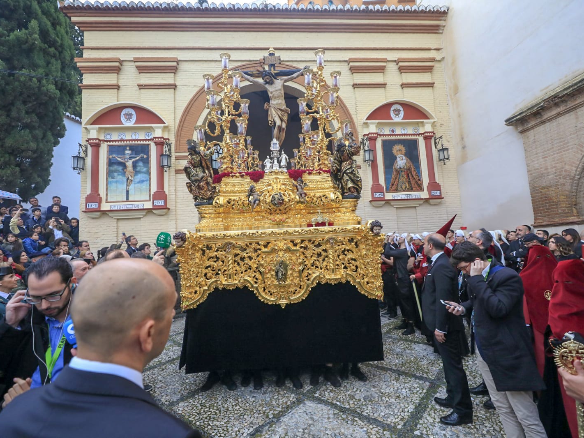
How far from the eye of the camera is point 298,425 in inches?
111

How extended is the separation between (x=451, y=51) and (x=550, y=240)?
1003cm

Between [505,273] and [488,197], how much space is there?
8.95 m

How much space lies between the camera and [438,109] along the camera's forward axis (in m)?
11.5

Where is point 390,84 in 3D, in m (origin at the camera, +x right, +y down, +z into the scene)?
(3.63, -4.97, 11.34)

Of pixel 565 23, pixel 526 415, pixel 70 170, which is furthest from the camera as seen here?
pixel 70 170

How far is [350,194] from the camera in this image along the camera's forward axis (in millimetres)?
4337

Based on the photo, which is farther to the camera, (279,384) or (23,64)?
(23,64)

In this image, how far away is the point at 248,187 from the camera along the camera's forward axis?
4.28 m

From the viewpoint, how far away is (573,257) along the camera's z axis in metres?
3.30

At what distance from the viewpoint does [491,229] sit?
390 inches

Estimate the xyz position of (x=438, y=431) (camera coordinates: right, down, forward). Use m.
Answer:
(1.29, 1.87, 2.71)

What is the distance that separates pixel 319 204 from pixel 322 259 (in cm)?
83

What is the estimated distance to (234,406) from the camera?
3.20 m

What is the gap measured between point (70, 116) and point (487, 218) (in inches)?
759

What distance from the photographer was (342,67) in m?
11.2

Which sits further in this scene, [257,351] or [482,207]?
[482,207]

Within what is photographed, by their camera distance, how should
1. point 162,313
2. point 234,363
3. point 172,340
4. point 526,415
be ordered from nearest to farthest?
point 162,313, point 526,415, point 234,363, point 172,340

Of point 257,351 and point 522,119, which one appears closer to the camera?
point 257,351

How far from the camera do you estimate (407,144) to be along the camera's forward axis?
11021 millimetres

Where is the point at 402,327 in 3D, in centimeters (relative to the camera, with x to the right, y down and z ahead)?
(207, 203, 576)

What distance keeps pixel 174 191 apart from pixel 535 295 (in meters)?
9.50

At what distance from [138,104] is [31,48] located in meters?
6.07
